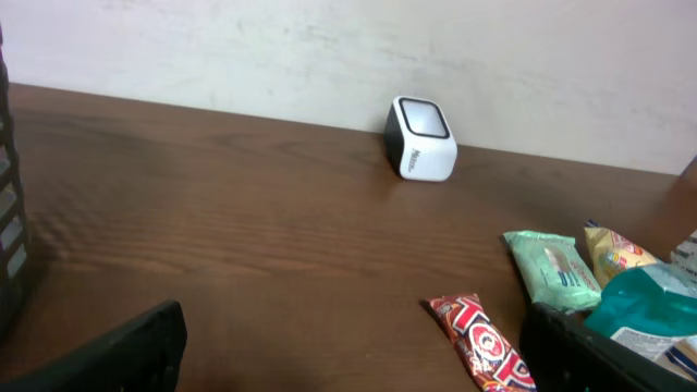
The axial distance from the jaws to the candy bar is 5.0 inches.
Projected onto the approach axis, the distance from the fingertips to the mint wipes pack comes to 8.8 inches.
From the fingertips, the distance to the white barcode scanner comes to 17.0 inches.
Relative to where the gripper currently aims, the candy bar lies 4.2 inches to the right and 6.0 inches down.
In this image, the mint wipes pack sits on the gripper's right.
